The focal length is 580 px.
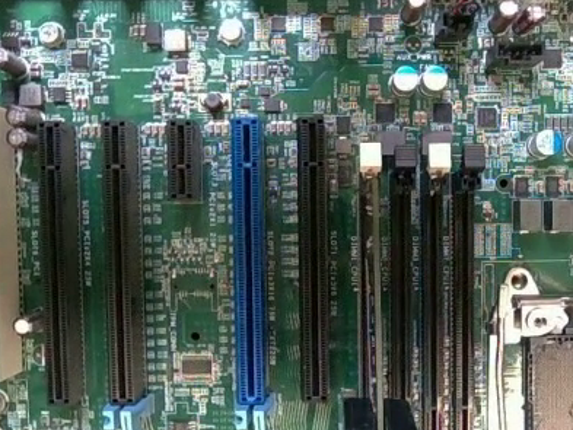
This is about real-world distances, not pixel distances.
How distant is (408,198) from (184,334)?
0.086 meters

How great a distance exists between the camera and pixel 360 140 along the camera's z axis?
0.189 meters

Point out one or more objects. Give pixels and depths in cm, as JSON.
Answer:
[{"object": "white latch", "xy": [371, 159], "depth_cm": 17.1}, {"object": "ram", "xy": [376, 293], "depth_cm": 17.9}, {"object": "motherboard", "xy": [196, 277], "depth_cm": 19.2}]

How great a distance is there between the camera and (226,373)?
19.0 centimetres

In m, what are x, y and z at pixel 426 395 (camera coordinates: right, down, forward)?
(0.046, 0.060, 0.182)

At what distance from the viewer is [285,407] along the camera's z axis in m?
0.189

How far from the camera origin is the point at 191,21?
0.195 m

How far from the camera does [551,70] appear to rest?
7.32 inches

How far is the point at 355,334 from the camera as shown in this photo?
0.187m

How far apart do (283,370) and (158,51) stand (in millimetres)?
113

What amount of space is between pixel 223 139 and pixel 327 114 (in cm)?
3.5

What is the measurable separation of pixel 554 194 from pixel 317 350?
0.094 m

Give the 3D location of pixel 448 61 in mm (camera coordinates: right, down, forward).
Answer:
(53, -50, 188)

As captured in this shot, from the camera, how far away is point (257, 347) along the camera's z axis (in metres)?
0.182

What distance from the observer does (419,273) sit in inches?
7.28
